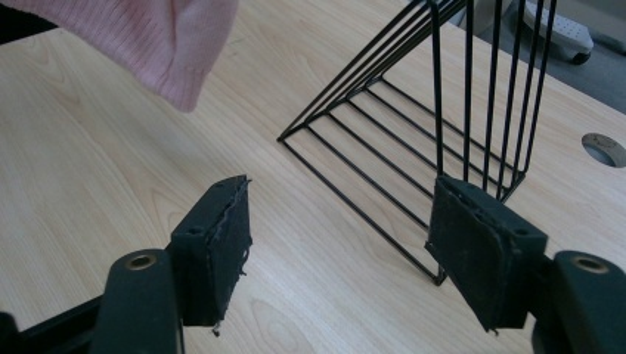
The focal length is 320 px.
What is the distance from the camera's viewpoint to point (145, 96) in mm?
336

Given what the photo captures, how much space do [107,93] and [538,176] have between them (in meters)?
0.452

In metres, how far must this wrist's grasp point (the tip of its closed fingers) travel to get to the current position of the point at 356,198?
0.177

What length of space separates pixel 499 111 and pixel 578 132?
90 millimetres

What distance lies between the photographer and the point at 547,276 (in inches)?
2.52

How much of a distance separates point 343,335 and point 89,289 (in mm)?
181

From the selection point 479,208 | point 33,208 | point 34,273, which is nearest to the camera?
point 479,208

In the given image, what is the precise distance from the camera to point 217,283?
0.072 meters

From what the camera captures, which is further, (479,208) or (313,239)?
(313,239)

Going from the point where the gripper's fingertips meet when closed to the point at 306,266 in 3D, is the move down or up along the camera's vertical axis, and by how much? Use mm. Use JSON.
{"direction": "down", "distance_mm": 63}

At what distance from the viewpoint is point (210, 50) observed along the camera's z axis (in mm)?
231

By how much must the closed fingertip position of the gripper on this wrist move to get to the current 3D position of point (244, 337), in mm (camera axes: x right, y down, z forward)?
(-55, 102, 104)

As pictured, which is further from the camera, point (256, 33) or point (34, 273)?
point (256, 33)

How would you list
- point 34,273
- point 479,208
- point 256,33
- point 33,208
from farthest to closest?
point 256,33 → point 33,208 → point 34,273 → point 479,208

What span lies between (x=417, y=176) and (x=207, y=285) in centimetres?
26.7

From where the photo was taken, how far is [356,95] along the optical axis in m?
0.364

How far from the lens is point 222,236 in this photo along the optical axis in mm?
75

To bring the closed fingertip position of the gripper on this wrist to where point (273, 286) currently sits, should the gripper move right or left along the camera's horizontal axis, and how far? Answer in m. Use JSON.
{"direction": "left", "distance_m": 0.037}

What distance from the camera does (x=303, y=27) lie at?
17.11 inches

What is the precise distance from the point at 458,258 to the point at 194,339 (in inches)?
7.67

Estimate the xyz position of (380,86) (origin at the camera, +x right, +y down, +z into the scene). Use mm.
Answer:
(80, -106, 377)

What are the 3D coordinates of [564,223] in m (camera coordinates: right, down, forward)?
(0.232, 0.043, 0.292)

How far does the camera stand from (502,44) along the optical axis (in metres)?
1.535

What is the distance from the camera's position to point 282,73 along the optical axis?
1.235ft

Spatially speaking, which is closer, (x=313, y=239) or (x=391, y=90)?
(x=313, y=239)

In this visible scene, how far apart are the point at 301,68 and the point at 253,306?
27.3 centimetres

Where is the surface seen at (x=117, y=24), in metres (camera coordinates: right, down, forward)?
(-0.139, -0.109, 0.228)
